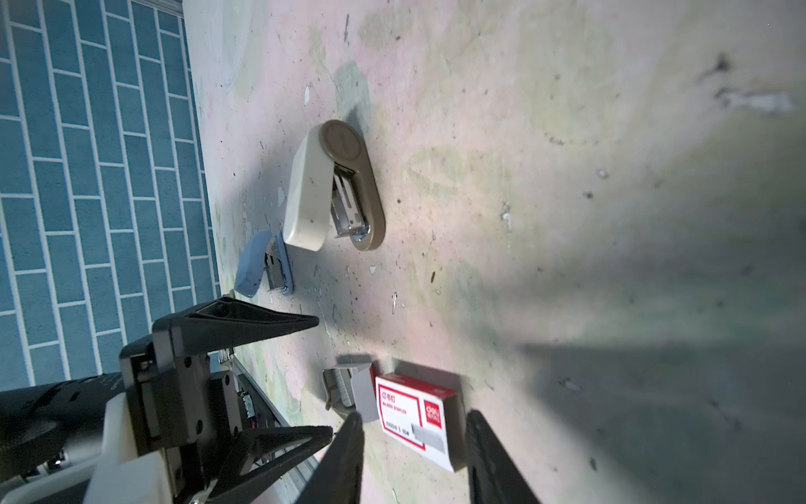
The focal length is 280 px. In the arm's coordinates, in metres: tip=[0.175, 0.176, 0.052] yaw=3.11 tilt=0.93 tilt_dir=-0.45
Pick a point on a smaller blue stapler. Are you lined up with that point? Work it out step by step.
Smaller blue stapler: pixel (262, 266)
Going straight down, the gripper lands at: (480, 382)
Error right in the image ≈ -0.219 m
Error up in the image ≈ 0.025 m
Image right, in the arm's axes = (cos(yaw), sin(yaw)) = (cos(3.11), sin(3.11)) = (-1.000, 0.032)
Image up, in the arm's axes = (-sin(yaw), cos(yaw)) = (-0.032, -1.000)
Move = error right × image right + error up × image up = -0.219 × (-1.000, 0.032) + 0.025 × (-0.032, -1.000) = (0.218, -0.032) m
New position = tip + move = (0.175, 0.176) + (0.218, -0.032) = (0.393, 0.144) m
Distance to move = √(0.218² + (-0.032)²) = 0.220 m
Lined up (within 0.02 m)? 0.220 ≥ 0.02, so no
